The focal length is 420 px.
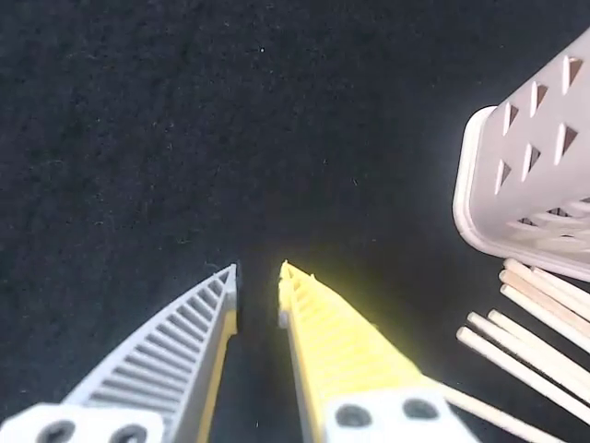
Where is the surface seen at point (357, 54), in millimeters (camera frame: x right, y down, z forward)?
(36, -79, 206)

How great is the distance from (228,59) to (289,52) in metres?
0.029

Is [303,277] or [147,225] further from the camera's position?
[147,225]

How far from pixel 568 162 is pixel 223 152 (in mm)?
126

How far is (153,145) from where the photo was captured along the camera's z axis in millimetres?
179

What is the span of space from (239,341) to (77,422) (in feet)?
0.330

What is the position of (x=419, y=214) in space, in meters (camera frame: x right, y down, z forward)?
(0.061, -0.001, 0.191)

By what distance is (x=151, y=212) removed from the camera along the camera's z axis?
172 millimetres

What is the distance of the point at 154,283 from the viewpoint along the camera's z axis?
0.544 ft

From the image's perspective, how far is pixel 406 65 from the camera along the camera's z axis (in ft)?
0.684

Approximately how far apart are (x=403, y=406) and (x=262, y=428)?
101mm

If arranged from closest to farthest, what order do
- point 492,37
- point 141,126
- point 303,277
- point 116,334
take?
point 303,277, point 116,334, point 141,126, point 492,37

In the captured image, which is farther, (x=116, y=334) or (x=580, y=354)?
(x=580, y=354)

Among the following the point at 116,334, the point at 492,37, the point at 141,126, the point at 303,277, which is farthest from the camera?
the point at 492,37

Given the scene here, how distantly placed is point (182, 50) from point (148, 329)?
139 millimetres

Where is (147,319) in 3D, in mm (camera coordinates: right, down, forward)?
(-53, 40, 161)

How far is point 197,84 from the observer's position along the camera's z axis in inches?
7.43

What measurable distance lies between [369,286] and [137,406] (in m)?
0.120

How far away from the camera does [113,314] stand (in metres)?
0.161

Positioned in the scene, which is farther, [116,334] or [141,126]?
[141,126]

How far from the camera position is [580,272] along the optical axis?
0.186 metres

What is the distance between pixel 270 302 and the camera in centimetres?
17.1

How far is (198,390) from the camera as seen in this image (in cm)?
8.8
